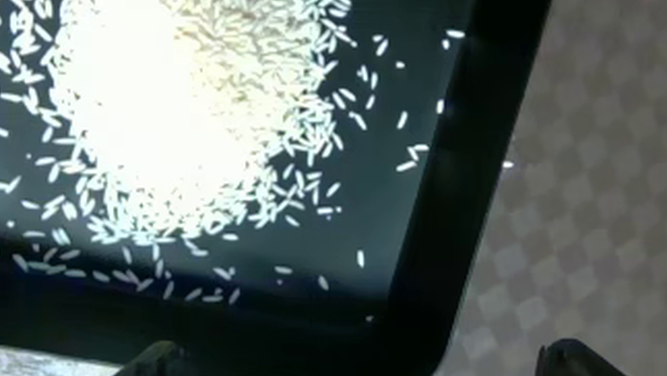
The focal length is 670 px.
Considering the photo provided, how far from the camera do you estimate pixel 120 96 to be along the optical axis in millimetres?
227

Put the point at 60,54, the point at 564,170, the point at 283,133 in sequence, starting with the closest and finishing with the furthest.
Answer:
the point at 60,54, the point at 283,133, the point at 564,170

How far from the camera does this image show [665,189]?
0.911 feet

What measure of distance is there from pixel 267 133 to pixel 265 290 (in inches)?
2.27

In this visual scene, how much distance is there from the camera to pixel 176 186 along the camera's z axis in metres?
0.237

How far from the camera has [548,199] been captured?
0.267 metres

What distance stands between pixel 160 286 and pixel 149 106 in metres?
0.063

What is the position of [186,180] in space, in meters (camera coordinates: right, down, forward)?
(-0.051, -0.003, 0.237)

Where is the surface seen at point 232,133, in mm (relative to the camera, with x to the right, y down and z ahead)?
(-35, -19, 237)

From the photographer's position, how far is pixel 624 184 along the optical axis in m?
0.273

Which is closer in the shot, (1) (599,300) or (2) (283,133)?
(2) (283,133)

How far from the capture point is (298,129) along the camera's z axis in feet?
0.792

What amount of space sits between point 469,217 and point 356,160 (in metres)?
0.047

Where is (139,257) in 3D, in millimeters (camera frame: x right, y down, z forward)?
(-68, 24, 239)

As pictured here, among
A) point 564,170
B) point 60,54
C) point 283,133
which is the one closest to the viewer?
point 60,54

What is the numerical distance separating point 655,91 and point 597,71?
2.9cm

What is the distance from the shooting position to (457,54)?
0.814 ft

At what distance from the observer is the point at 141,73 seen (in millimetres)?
227

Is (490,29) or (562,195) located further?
(562,195)

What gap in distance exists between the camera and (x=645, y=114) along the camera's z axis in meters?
0.269

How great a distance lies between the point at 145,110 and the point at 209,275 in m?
0.063

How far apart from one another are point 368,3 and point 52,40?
10.8cm

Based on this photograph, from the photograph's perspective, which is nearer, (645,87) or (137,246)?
(137,246)
